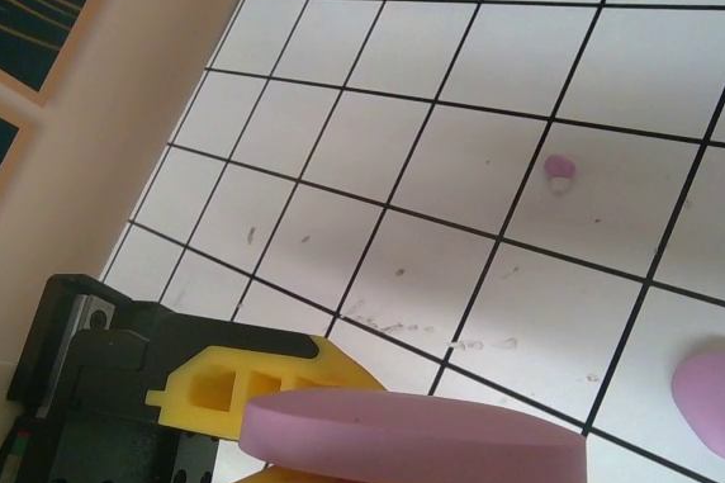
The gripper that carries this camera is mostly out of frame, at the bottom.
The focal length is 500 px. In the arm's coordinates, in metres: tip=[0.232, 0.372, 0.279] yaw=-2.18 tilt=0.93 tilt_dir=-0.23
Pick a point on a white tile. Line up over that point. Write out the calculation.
White tile: pixel (473, 156)
Spot straight below the gripper: (352, 474)
Offset right in the image ≈ -0.014 m (measured in the arm's xy plane; from this camera angle, the point appears right of the landing spot)
Offset up in the image ≈ 0.239 m
Image right, in the arm's axes = (cos(yaw), sin(yaw)) = (cos(-2.18), sin(-2.18)) = (-0.572, -0.820)
Image up, in the arm's axes = (-sin(yaw), cos(yaw)) = (0.820, -0.572)
Move = offset right × image right + offset up × image up = -0.014 × (-0.572, -0.820) + 0.239 × (0.820, -0.572) = (0.204, -0.125) m
Target = tip + move = (0.232, 0.372) + (0.204, -0.125) = (0.436, 0.247) m
Distance to move = √(0.204² + (-0.125)²) = 0.239 m
Lined up to begin with (within 0.02 m)? 0.239 ≥ 0.02, so no
